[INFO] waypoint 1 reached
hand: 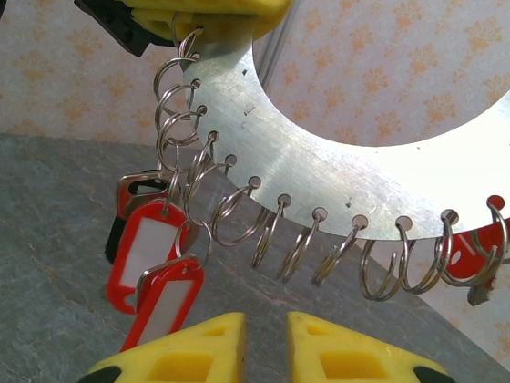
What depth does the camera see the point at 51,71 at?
around 25.1 inches

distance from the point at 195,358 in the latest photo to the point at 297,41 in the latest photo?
around 34.0 inches

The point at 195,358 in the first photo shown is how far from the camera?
around 2.8 inches

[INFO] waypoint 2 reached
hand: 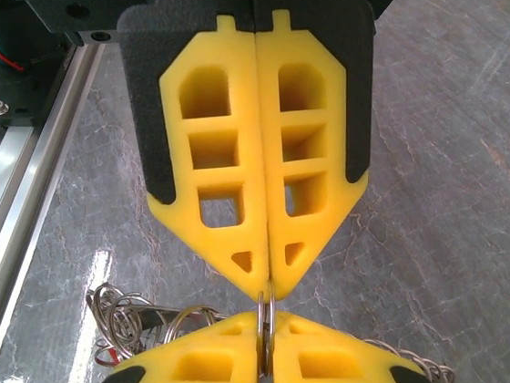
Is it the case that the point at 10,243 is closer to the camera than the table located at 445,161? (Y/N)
Y

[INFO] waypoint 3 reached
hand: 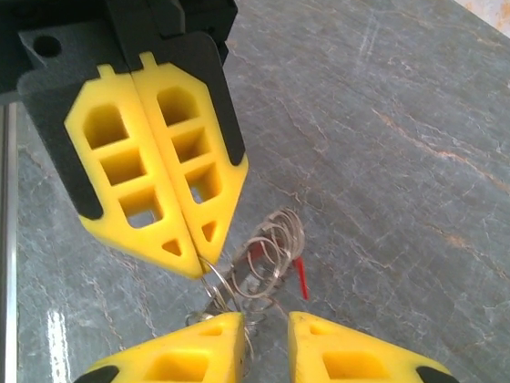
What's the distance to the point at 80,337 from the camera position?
around 10.1 inches

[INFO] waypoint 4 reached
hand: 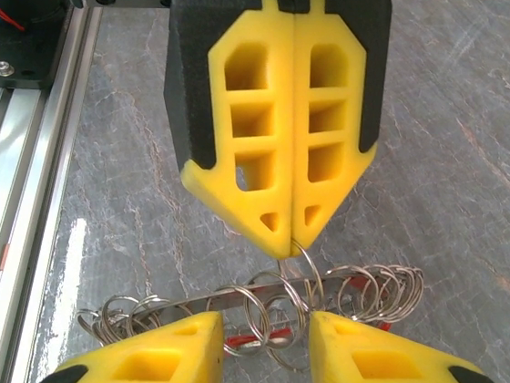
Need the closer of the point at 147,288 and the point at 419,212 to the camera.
the point at 147,288

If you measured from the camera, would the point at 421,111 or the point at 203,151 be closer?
the point at 203,151

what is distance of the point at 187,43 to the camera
around 3.0 inches

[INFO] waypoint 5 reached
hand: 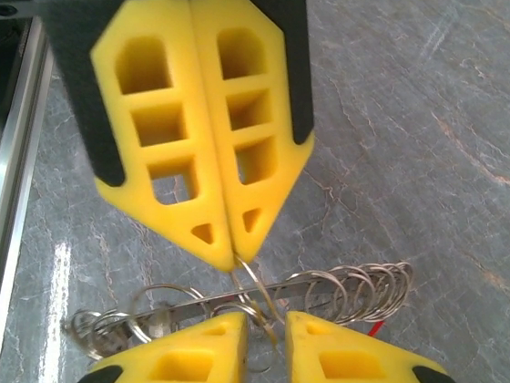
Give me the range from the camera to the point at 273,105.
around 3.3 inches

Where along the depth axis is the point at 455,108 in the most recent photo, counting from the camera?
around 15.4 inches

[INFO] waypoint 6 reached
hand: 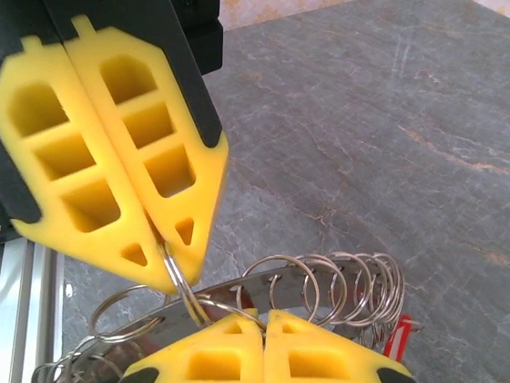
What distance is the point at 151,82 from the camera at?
around 3.4 inches

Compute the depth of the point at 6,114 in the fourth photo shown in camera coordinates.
around 12.1 inches

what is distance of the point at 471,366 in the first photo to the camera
around 18.8 inches

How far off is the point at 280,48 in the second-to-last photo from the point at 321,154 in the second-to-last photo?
around 10.1 inches

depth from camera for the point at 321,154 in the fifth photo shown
around 13.1 inches

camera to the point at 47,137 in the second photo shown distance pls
around 12.5 inches

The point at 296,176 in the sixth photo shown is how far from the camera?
around 15.0 inches

